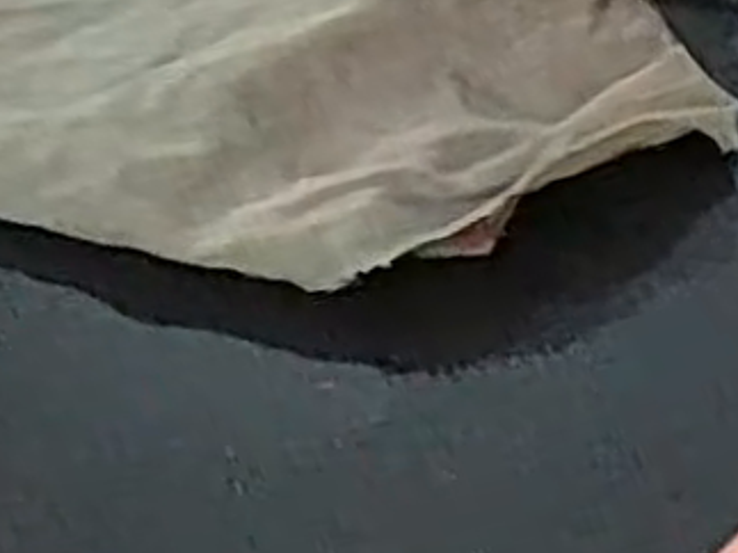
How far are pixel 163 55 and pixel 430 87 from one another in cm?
6.0

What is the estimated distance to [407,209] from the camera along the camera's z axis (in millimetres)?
311

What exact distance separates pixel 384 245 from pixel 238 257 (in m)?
0.031

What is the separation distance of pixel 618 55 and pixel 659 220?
3.7cm

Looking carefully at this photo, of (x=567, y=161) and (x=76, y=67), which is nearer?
(x=567, y=161)

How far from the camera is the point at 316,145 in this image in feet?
1.065

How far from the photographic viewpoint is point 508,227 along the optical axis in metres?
0.316

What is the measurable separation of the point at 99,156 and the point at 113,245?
1.8 cm

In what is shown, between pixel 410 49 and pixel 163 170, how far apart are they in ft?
0.181

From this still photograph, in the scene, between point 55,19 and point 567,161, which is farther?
point 55,19

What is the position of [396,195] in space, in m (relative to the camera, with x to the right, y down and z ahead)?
(0.005, -0.016, 0.313)

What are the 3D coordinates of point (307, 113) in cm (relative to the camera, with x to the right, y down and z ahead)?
(-1.2, -3.3, 32.6)

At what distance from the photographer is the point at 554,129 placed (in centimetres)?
31.7

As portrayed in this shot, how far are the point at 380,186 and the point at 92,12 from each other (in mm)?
94

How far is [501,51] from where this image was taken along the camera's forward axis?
32.8 cm

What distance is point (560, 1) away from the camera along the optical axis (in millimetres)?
330

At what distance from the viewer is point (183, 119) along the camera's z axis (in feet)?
1.084

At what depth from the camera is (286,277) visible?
31.6 centimetres

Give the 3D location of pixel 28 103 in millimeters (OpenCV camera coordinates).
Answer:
(-72, -37, 352)

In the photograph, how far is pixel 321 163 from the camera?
32.3 centimetres

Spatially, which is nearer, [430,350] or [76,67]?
[430,350]
